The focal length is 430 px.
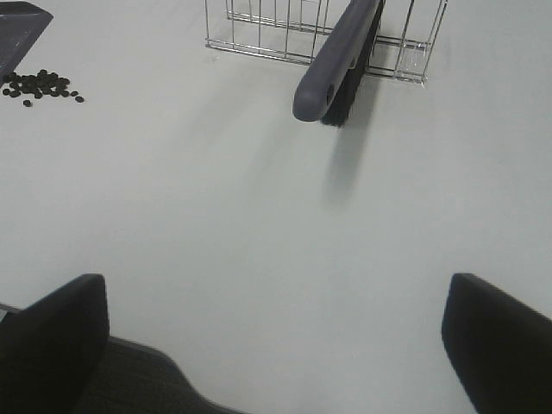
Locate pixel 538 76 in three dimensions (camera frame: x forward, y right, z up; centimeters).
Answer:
(57.7, 34.7, 15.3)

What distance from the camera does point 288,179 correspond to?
0.45 metres

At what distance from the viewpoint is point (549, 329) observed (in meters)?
0.09

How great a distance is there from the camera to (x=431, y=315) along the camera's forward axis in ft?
1.19

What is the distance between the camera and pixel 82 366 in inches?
4.16

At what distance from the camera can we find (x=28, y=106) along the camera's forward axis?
0.50 meters

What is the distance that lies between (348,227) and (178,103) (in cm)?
25.6

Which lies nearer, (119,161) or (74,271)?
(74,271)

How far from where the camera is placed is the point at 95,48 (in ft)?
1.90

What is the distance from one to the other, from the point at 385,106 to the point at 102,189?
13.36 inches

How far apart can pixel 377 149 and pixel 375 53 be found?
0.616 feet

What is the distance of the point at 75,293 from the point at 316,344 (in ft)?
0.90

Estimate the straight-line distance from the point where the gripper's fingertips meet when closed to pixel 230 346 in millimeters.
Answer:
241

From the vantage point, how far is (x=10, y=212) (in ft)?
1.35

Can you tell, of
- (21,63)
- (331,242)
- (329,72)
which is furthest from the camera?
(21,63)

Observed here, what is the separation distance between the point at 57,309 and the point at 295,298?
28.8 cm

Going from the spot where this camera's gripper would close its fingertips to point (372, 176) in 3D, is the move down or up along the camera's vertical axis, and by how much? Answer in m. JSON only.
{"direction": "up", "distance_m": 0.048}

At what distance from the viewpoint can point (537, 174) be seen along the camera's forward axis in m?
0.47

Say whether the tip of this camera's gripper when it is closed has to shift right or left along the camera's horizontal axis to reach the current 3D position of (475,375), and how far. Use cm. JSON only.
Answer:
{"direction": "right", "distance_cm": 4.8}

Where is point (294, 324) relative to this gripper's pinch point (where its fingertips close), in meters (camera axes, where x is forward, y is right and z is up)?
(0.233, 0.015, -0.077)

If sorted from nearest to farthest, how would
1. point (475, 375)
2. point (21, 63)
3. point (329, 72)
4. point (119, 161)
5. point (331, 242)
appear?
point (475, 375) < point (329, 72) < point (331, 242) < point (119, 161) < point (21, 63)

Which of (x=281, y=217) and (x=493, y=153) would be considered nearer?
(x=281, y=217)

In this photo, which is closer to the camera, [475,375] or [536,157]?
[475,375]

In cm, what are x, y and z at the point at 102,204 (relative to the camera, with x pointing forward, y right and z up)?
(42.2, -16.9, -1.2)

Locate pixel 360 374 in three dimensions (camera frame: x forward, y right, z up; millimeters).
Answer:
(331, 65, -139)

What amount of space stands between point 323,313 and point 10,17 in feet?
1.96

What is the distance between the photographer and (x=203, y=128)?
49.4 centimetres
